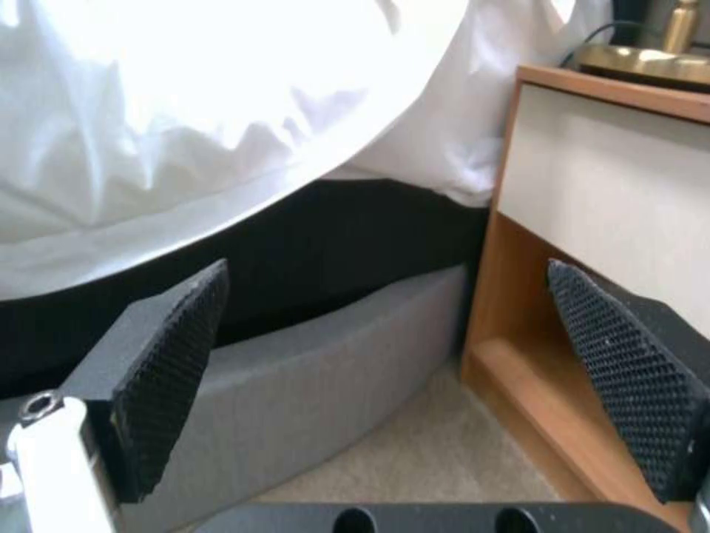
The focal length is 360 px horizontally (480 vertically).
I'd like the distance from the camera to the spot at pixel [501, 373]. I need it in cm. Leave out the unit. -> 62.8
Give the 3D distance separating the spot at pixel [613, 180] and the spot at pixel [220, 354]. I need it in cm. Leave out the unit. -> 49.5
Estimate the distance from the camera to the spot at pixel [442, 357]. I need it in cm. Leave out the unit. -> 69.8
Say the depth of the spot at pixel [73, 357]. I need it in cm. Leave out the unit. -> 35.2
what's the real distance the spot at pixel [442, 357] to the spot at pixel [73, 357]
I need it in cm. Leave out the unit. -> 56.7
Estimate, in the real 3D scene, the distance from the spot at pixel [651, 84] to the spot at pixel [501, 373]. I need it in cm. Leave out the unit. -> 37.7
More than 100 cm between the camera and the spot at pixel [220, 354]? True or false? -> false
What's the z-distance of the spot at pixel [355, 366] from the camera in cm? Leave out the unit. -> 51.3
